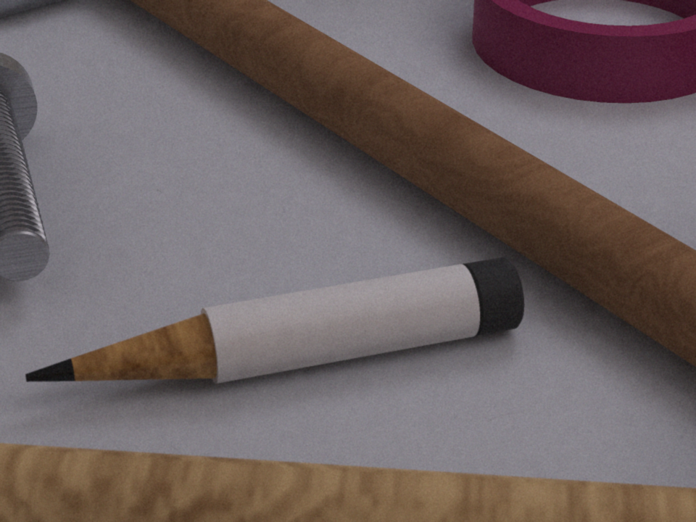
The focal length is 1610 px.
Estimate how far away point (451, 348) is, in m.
0.413
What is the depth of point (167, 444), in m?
0.380
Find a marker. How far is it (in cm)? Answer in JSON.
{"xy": [312, 327], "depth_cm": 39.4}
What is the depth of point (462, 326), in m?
0.406
